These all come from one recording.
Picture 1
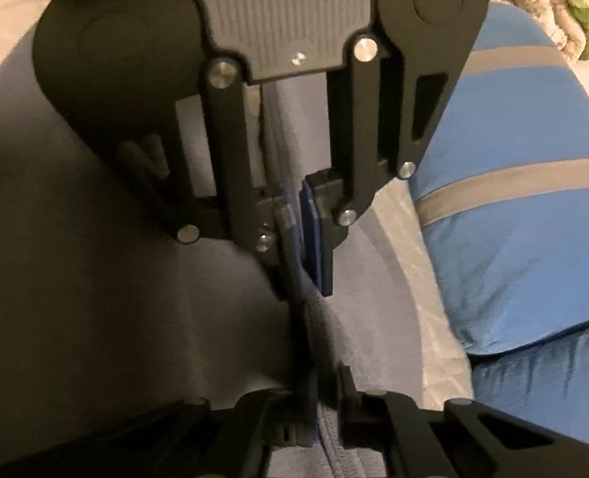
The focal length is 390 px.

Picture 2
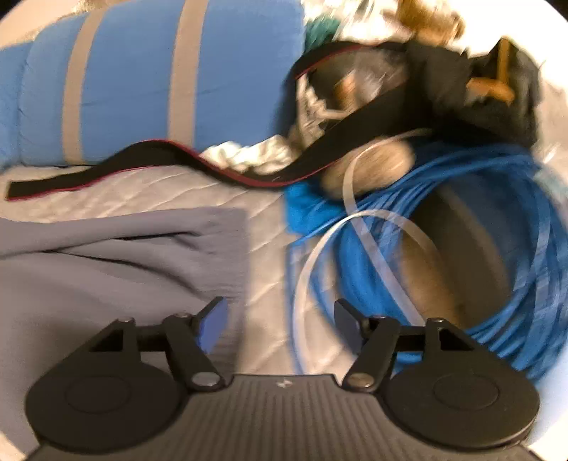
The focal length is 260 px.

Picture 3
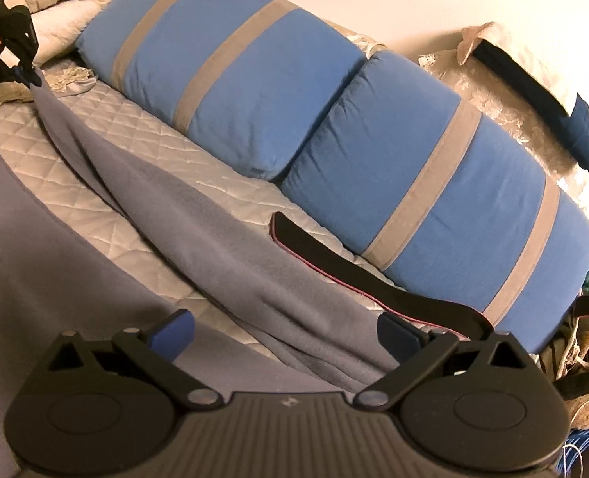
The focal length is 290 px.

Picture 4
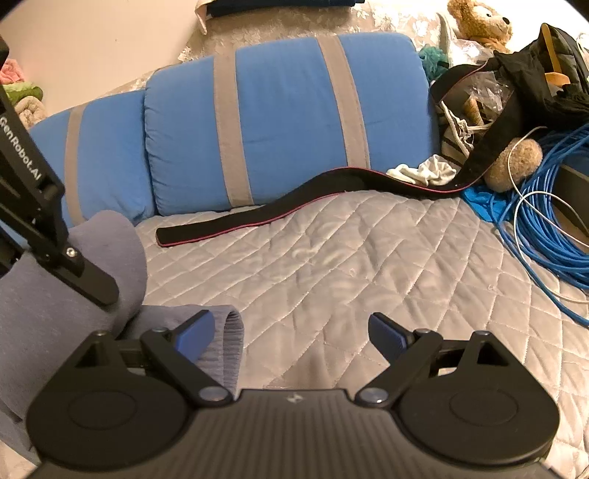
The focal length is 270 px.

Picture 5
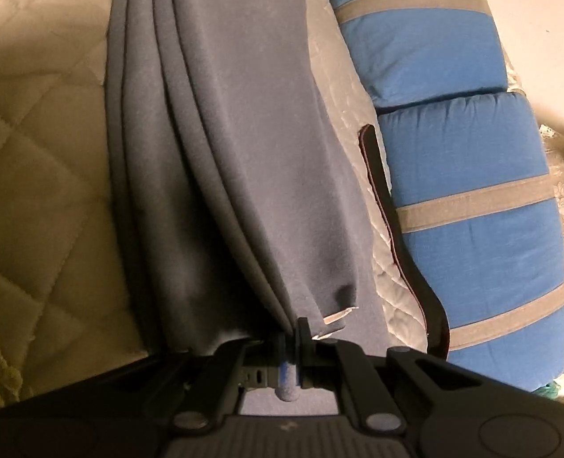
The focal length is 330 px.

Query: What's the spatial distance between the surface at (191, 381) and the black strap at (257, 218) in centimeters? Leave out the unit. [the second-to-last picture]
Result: 39.0
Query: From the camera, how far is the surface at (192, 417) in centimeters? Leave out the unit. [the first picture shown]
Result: 7.8
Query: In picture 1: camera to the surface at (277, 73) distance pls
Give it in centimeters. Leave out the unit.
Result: 8.4
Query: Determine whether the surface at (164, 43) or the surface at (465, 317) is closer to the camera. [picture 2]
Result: surface at (465, 317)
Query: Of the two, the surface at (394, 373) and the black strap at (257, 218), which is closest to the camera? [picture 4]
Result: surface at (394, 373)
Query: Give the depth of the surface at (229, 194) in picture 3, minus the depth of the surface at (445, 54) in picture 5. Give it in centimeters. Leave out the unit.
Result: -10.3
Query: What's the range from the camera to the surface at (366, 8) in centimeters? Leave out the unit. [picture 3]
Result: 60.6
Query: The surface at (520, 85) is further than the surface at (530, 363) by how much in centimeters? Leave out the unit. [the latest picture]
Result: 10.3
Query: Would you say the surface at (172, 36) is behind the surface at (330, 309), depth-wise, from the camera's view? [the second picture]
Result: Yes.
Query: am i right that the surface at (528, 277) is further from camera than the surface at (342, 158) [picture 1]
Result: Yes.
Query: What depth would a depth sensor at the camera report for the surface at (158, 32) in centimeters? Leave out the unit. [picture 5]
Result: 11.5
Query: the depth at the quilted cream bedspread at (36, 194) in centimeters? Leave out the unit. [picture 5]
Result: 8.9
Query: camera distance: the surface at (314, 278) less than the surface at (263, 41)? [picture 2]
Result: Yes.
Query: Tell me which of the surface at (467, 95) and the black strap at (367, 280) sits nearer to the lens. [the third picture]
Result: black strap at (367, 280)
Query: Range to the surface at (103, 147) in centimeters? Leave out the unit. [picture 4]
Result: 45.3
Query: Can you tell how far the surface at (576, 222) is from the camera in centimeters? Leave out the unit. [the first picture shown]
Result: 38.7
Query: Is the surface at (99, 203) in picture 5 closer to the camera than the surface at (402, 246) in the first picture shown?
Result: Yes.
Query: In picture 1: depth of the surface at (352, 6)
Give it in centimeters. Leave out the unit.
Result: 7.8
